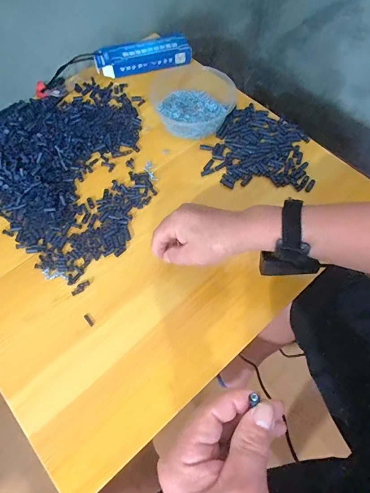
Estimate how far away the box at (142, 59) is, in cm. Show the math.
Edges: (95, 66), (191, 48)
Physical size ≈ 18.9 cm
Apparent size = √((191 − 95)² + (66 − 48)²) = 98 px
Focal length ≈ 340 px
Distance from the camera = focal length × physical size ÷ apparent size = 340 × 18.9 ÷ 98 = 65.6 cm
